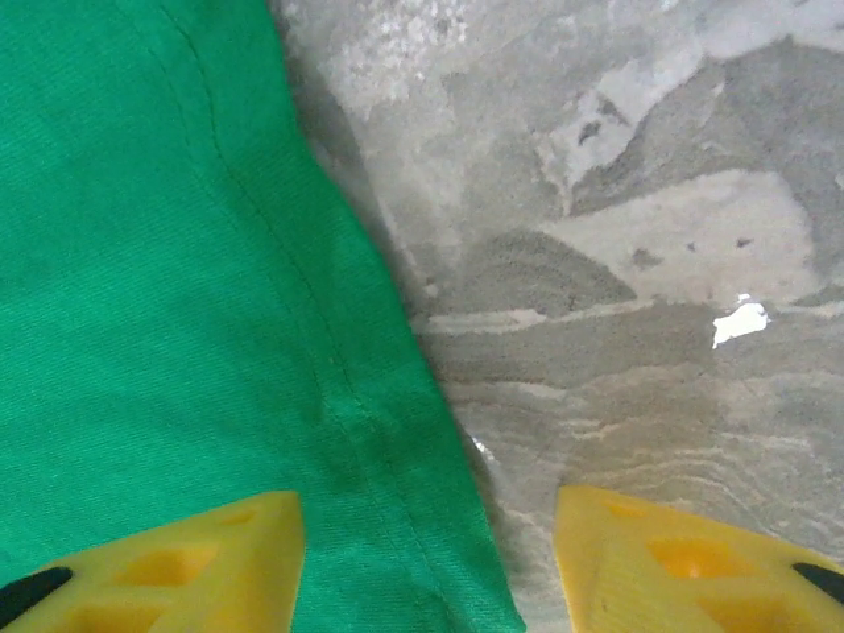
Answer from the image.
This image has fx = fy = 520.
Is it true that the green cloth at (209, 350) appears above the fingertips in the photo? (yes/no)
Yes.
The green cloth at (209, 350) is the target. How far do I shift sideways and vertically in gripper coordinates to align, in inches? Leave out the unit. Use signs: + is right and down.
-1.6, -1.0
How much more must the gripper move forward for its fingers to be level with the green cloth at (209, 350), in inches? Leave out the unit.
0.6
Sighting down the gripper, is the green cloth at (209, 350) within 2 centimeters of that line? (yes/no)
No.
